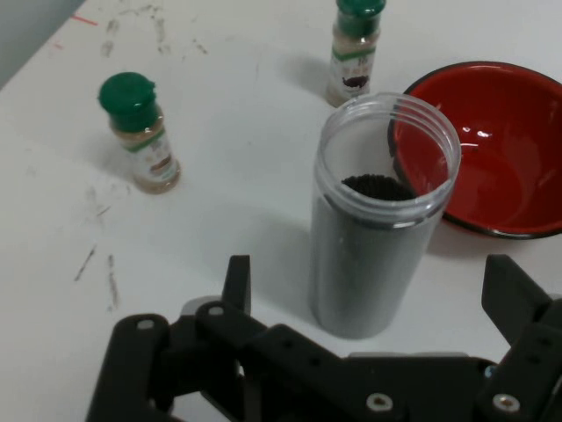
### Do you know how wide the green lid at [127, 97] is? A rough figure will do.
34 mm

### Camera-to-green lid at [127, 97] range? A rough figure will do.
352 mm

